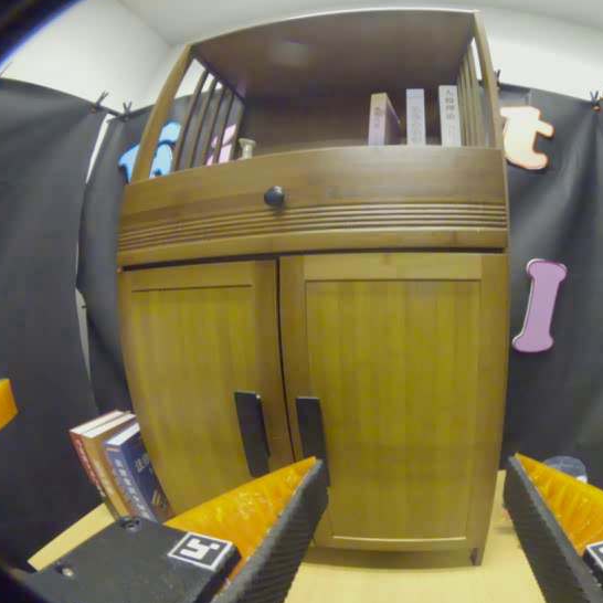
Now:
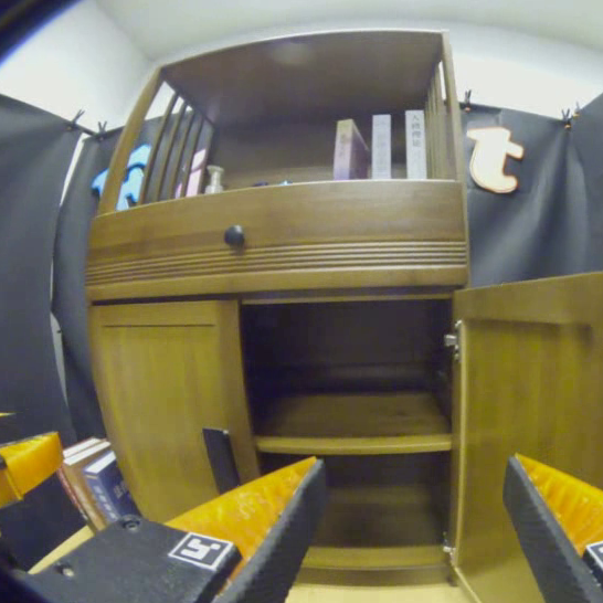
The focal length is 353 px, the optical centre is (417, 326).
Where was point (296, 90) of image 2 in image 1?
[327, 66]
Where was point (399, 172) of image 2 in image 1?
[434, 143]
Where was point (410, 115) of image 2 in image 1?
[443, 90]
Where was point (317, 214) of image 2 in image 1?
[357, 176]
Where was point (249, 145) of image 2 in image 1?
[278, 121]
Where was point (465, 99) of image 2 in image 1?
[496, 78]
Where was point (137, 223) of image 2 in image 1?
[172, 188]
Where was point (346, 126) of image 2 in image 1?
[380, 99]
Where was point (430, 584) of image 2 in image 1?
[452, 566]
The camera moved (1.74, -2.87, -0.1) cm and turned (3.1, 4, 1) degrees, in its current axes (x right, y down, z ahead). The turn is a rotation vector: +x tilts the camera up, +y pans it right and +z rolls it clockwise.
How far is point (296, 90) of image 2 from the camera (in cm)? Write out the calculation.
Match in image 1: (327, 66)
Lens distortion: too large to triangulate
Depth by eye ≈ 58.1 cm
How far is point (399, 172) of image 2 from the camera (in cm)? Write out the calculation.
Match in image 1: (434, 143)
Lens distortion: too large to triangulate
Depth by eye ≈ 65.1 cm
